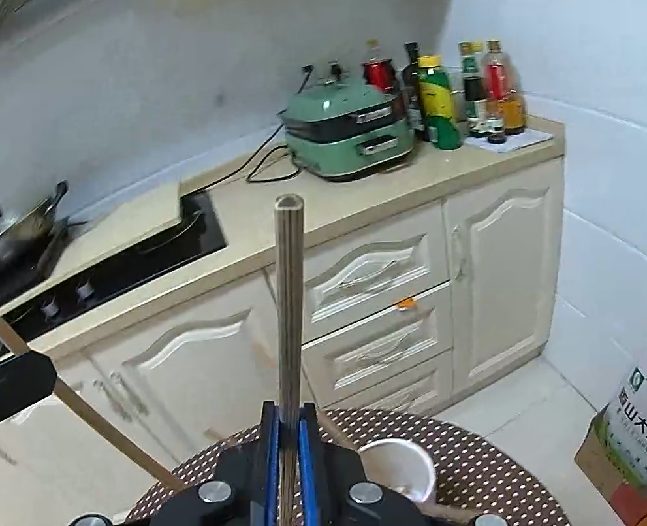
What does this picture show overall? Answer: A robot gripper or hand-held gripper holds an upright metallic rod over a polka-dot round surface in a kitchen with cream cabinets, a green appliance and several bottles on the counter.
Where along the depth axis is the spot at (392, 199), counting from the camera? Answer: 77.2 centimetres.
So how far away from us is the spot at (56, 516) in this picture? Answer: 84.2 centimetres.
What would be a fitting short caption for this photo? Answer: Gripper holding a rod in a kitchen
